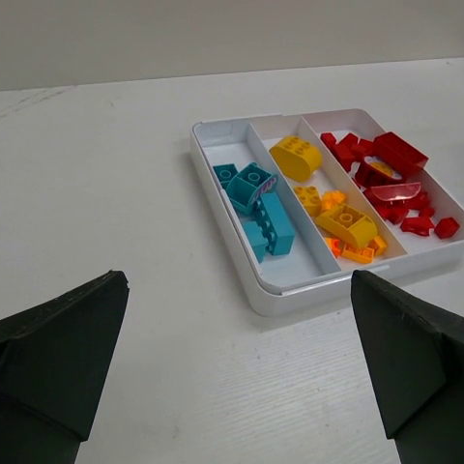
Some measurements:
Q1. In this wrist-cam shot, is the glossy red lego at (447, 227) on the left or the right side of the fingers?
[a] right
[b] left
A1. [a] right

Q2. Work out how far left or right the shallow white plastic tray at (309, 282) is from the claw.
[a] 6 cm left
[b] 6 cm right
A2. [b] 6 cm right

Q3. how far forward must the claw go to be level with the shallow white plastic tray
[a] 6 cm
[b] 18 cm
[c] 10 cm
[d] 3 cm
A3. [c] 10 cm

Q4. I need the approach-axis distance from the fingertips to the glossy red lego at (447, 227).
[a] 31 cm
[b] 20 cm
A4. [b] 20 cm

